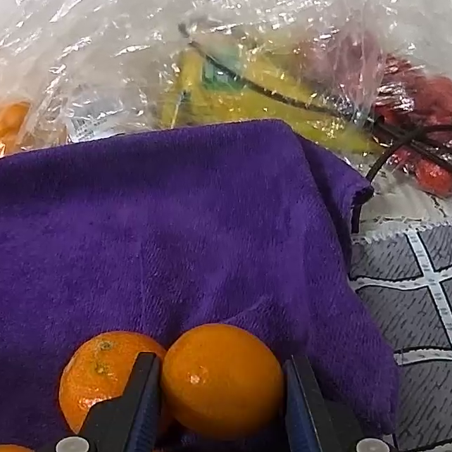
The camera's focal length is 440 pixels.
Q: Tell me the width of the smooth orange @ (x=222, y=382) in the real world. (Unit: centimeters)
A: 3.0 cm.
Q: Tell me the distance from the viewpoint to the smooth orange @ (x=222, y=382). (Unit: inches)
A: 4.0 in.
